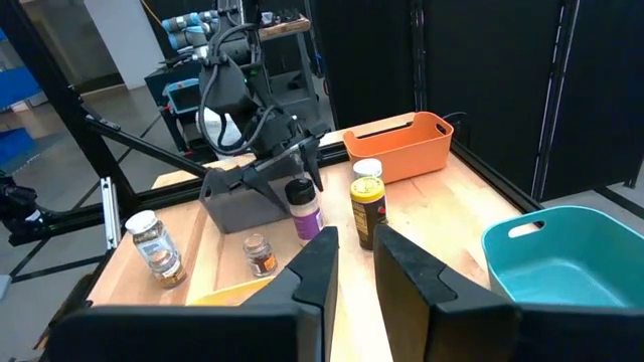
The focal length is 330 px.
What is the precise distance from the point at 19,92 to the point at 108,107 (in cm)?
126.6

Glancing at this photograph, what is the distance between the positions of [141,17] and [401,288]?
5540 mm

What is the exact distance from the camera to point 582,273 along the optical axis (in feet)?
1.277

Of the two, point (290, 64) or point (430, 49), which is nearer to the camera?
point (430, 49)

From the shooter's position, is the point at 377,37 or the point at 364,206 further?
the point at 377,37

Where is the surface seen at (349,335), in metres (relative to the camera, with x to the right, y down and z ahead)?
(0.030, 0.184, 0.390)

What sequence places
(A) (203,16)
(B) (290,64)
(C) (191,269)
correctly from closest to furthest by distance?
(C) (191,269) → (A) (203,16) → (B) (290,64)

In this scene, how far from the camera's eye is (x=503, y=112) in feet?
4.591

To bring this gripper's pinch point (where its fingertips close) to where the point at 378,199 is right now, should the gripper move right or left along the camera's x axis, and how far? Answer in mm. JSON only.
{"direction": "right", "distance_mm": 65}

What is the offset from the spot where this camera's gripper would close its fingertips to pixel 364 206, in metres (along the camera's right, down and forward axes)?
(0.046, 0.015, 0.347)

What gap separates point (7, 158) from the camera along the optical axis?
3285 millimetres

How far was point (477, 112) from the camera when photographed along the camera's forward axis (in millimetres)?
1398

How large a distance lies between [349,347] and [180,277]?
0.300 meters

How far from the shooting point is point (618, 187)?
1.669 metres

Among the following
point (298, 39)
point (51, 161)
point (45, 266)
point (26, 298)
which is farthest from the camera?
point (51, 161)

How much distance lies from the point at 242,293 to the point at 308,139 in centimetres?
23.8

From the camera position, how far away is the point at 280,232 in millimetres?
584

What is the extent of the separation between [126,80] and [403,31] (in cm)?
492.7

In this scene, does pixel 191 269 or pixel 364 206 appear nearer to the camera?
pixel 364 206

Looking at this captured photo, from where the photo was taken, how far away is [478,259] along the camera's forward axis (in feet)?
1.462

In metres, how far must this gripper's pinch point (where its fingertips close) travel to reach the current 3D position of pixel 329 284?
0.039

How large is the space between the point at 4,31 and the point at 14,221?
397 millimetres

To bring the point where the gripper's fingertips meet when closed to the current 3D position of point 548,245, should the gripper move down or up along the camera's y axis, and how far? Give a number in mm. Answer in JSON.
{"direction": "down", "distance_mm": 60}

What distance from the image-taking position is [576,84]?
4.441 ft

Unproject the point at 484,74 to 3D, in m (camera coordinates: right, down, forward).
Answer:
(0.653, -0.440, 1.319)

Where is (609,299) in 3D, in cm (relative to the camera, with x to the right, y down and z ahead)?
(31.5, 12.9, 35.7)

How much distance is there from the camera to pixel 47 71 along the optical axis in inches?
22.93
